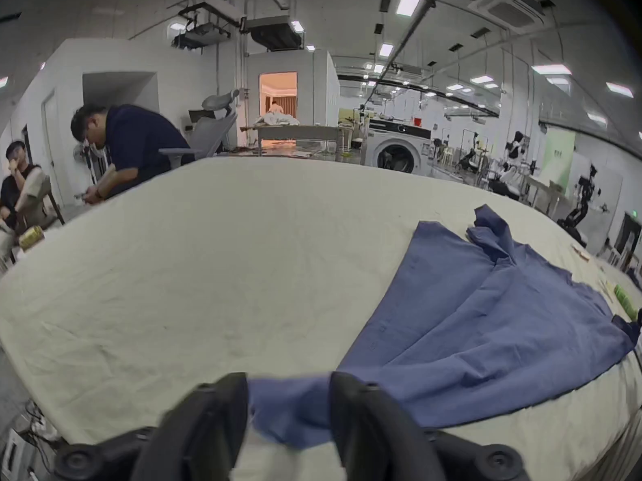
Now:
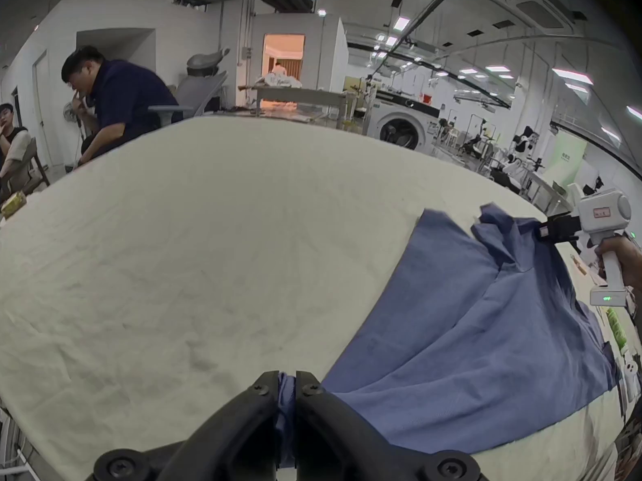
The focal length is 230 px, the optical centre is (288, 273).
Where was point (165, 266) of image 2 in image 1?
[198, 280]
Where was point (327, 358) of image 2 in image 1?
[345, 342]
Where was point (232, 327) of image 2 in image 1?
[261, 323]
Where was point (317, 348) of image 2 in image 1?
[335, 335]
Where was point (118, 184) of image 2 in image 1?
[143, 218]
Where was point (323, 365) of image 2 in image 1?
[342, 347]
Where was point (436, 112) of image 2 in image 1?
[428, 133]
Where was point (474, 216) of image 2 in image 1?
[468, 222]
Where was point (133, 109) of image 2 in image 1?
[144, 153]
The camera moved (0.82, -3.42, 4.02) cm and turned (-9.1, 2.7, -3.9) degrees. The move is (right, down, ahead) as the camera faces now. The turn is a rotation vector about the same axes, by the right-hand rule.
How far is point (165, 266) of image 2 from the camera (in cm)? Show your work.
In image 1: (198, 280)
Lens distortion: too large to triangulate
Depth ≈ 22.4 cm
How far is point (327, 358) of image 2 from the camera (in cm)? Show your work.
In image 1: (345, 342)
Lens distortion: small
With the camera's turn undone = (345, 342) rotated by (9.1, -2.7, 3.9) degrees = (328, 306)
Parallax in y = 306 - 358 = -52 px
Pixels from centre = 306 - 273 = 33 px
Depth = (focal length · move down - pixels from centre · move ahead) / parallax = (230 · (-3.42) - 33 · 4.02) / (-52) = (-786.6 - 132.66) / (-52) = -919.26 / (-52) = 17.7 cm
